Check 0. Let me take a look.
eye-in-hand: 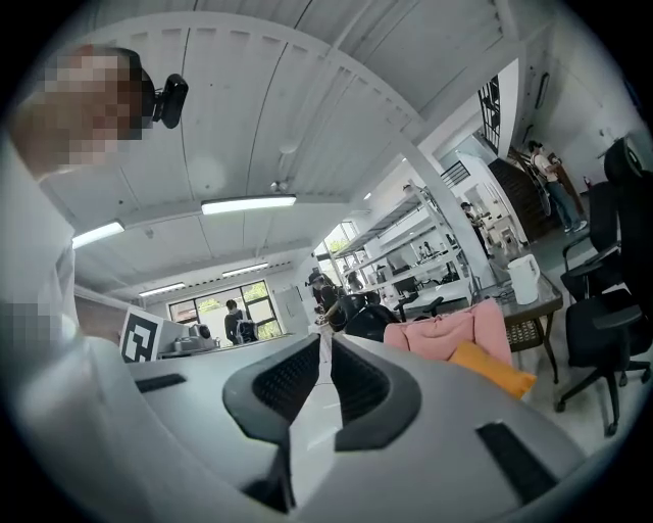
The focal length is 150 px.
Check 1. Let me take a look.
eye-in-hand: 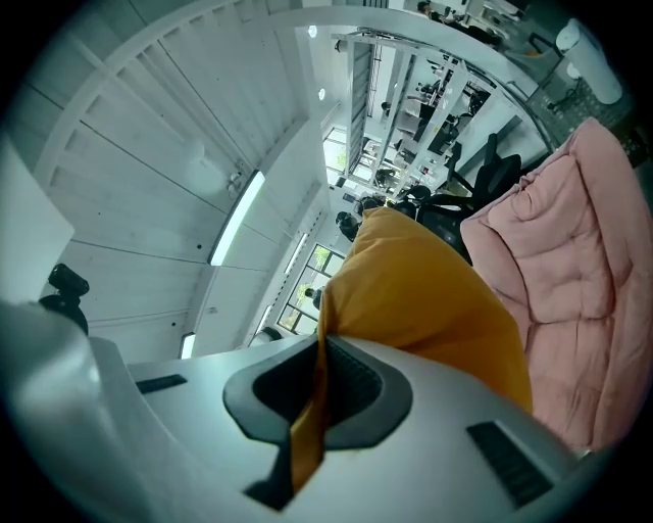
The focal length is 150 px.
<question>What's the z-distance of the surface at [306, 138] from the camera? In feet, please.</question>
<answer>7.5ft</answer>
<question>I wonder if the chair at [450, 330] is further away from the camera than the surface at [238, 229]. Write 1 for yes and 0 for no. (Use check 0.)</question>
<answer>0</answer>
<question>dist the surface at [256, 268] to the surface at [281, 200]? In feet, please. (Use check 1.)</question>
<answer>4.9ft</answer>
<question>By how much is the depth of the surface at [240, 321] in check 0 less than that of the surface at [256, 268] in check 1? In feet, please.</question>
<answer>3.4ft</answer>
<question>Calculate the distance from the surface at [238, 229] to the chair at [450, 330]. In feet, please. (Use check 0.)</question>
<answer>10.4ft</answer>
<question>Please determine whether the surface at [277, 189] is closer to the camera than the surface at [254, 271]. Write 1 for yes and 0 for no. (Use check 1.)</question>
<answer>1</answer>
